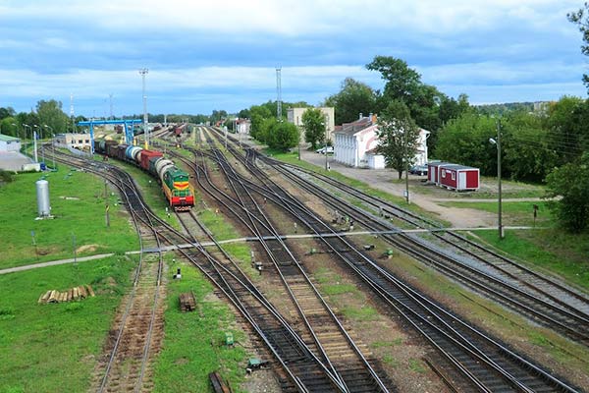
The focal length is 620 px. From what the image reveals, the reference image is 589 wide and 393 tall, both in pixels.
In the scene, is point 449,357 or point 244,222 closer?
point 449,357

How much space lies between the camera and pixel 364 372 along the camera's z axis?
17109mm

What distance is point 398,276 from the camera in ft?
90.5

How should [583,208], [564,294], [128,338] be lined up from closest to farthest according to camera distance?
[128,338], [564,294], [583,208]

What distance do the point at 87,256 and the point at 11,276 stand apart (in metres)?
4.30

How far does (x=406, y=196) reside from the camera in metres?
49.3

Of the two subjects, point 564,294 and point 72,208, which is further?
point 72,208

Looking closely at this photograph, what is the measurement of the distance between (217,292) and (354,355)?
28.9 ft

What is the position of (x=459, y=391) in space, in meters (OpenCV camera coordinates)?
(4.16, 4.91, 15.66)

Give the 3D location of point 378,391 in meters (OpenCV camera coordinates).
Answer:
(2.14, 4.98, 15.89)

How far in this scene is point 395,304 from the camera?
23.5m

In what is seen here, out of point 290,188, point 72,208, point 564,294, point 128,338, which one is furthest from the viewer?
point 290,188

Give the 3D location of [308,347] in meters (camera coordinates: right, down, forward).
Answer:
(0.44, 4.64, 19.16)

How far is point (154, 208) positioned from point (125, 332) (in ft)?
93.6

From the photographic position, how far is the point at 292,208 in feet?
155

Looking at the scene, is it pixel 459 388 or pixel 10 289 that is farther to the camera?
pixel 10 289

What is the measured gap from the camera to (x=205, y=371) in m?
17.2

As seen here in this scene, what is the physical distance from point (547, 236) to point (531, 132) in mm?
37087

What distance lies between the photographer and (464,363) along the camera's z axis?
697 inches

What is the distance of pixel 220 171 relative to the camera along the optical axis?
7581cm

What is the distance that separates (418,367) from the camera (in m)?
17.4

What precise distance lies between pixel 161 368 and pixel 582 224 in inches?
1038

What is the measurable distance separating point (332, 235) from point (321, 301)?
515 inches
